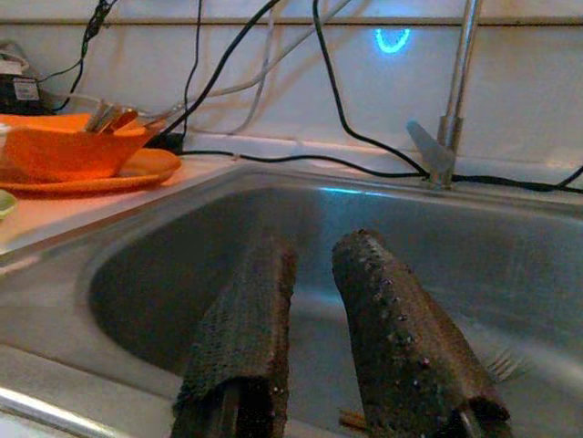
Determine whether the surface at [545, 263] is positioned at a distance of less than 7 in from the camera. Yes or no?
no
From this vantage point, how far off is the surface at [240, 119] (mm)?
around 557 mm
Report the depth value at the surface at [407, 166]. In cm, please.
around 48.9 cm
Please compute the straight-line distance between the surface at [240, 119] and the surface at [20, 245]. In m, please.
around 0.373 m
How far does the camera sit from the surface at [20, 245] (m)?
around 0.239 m
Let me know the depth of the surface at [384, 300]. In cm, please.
around 7.1 cm
